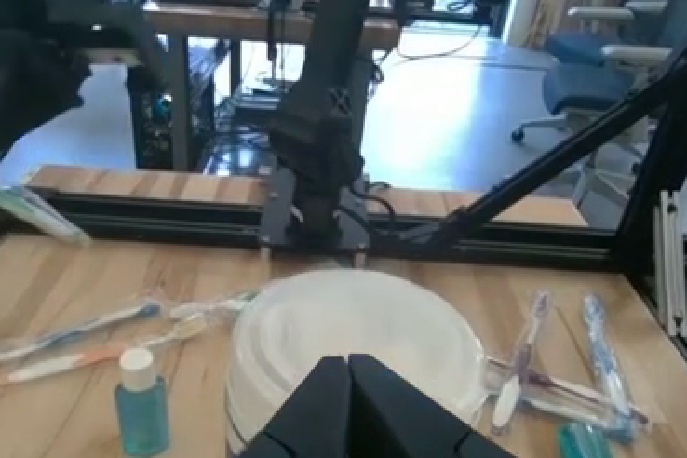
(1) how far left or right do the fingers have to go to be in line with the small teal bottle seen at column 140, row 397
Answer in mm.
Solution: The lateral move that lines the hand up with the small teal bottle seen at column 140, row 397 is 117mm to the left.
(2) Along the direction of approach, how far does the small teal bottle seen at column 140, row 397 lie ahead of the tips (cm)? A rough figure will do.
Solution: In the gripper's forward direction, the gap from the tips to the small teal bottle seen at column 140, row 397 measures 26cm.
